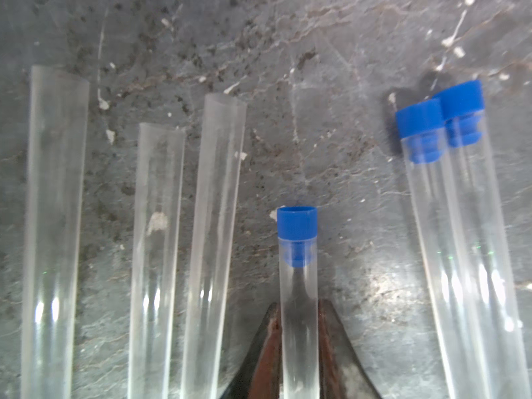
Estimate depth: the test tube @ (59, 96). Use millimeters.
92

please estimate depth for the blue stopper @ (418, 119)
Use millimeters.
83

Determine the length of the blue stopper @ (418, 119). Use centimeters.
2.1

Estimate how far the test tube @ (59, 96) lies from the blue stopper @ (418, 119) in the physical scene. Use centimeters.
14.4

